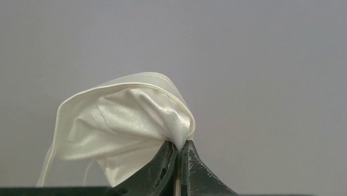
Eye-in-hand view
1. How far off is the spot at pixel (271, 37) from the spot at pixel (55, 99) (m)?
About 0.25 meters
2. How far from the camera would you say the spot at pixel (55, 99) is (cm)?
About 27 centimeters
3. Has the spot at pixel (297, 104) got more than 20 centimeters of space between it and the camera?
Yes
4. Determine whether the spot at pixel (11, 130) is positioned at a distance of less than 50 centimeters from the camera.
Yes
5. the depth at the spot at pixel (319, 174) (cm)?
About 45 centimeters
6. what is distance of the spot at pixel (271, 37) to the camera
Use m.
About 0.26 meters
